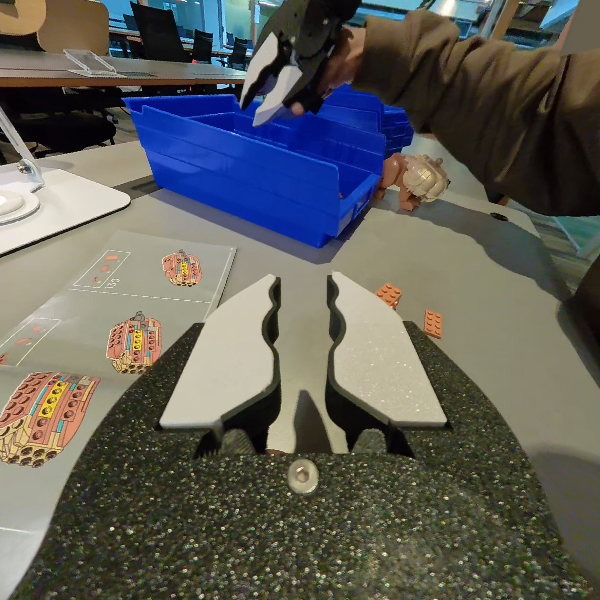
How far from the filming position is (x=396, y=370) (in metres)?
0.07

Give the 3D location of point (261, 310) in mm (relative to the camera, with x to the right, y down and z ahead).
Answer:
(-14, 4, 101)

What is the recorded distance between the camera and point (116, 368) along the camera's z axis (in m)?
0.17

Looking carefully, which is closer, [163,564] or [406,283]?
[163,564]

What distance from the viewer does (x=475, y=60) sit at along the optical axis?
1.006ft

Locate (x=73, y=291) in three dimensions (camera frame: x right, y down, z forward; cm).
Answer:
(-18.7, -0.7, 22.3)

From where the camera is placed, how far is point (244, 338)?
0.09 meters

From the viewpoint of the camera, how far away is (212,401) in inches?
2.70

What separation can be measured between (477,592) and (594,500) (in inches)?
8.69

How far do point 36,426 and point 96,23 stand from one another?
6.947ft

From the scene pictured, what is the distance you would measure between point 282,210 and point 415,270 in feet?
0.58

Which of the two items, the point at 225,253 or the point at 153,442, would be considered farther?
the point at 225,253

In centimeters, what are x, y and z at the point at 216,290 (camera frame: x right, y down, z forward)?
(-7.7, -0.9, 24.7)

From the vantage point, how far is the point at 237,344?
0.09m

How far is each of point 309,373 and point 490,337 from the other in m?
0.19

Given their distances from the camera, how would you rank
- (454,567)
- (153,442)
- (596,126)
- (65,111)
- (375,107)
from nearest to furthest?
(454,567) < (153,442) < (596,126) < (375,107) < (65,111)

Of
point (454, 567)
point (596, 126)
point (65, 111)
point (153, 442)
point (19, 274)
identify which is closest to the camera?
point (454, 567)

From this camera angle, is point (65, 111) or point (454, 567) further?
point (65, 111)

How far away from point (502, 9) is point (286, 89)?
616.4cm

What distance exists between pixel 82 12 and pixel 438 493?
7.086 ft

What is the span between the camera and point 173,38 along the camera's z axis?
235.5 cm

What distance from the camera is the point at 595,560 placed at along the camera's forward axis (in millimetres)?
143

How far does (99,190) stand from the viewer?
348mm
